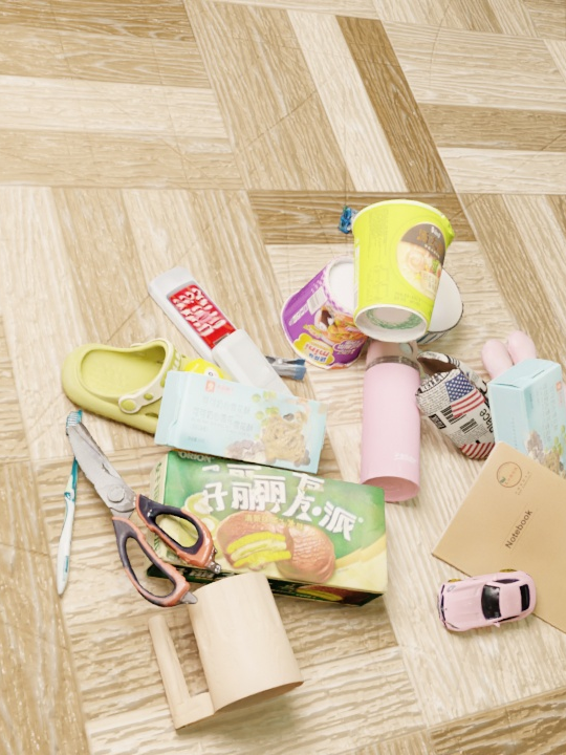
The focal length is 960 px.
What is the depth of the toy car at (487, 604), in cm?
102.6
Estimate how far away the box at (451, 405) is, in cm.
110.0
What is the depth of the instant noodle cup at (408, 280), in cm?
103.2
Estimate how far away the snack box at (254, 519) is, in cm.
95.8
